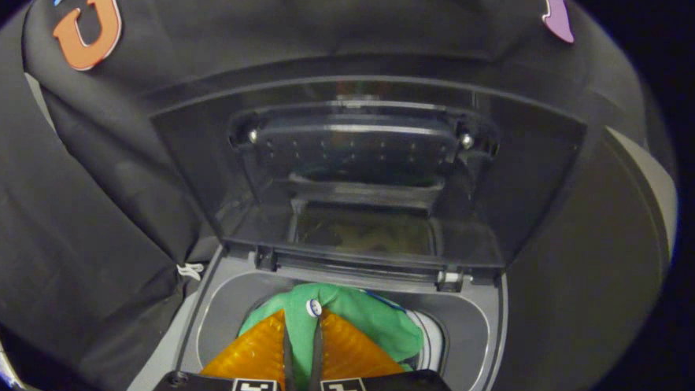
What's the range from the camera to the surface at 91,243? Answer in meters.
About 0.558 metres.
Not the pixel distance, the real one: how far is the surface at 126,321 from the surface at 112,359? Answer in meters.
That's roughly 0.235 metres.
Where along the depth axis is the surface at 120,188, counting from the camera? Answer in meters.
Somewhere near 0.649 metres.
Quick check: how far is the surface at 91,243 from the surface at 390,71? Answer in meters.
Straight line: 1.082 metres.
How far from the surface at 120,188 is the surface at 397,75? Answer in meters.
That's roughly 0.941 metres.
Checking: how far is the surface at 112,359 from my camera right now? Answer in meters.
Close to 0.487 metres.
